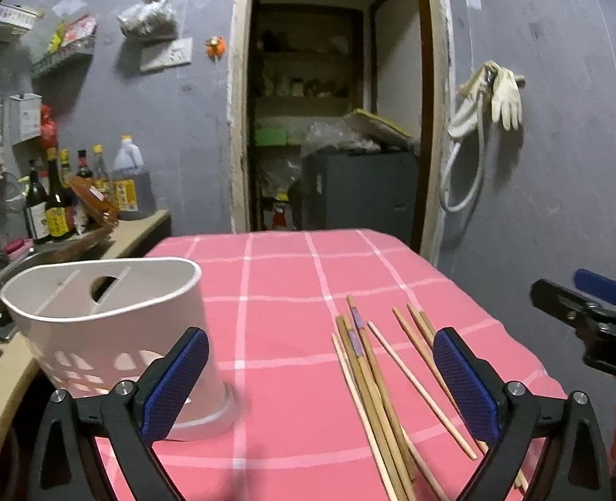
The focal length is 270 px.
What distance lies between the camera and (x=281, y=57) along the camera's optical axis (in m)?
1.704

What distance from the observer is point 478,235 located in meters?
0.857

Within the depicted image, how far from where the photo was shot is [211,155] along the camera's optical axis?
29.69 inches

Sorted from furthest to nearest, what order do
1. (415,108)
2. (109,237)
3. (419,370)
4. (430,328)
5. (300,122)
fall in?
(300,122) > (415,108) > (109,237) > (430,328) > (419,370)

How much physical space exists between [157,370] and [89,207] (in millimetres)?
757

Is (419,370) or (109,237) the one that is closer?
(419,370)

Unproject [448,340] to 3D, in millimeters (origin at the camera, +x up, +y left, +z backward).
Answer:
(-36, -55, -93)

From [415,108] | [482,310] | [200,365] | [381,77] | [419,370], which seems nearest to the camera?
[200,365]

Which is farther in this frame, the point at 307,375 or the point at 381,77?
the point at 381,77

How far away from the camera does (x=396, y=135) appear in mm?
1209

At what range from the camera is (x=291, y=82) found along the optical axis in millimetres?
1806

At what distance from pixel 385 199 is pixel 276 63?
141.3cm

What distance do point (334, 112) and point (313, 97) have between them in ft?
0.689

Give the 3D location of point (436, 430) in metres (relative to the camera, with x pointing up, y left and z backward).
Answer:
(-0.143, -0.101, -0.163)

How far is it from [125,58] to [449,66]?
1.123m

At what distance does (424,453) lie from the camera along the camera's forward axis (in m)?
0.145

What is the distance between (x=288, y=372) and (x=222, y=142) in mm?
717

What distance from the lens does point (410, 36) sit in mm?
1087

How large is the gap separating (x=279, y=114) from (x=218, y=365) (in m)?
2.045

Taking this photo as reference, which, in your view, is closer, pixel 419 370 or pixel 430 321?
pixel 419 370

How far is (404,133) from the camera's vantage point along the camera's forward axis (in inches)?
47.27

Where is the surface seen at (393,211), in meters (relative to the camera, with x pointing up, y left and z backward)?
(0.201, -0.436, -1.330)

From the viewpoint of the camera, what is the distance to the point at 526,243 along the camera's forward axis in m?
0.632
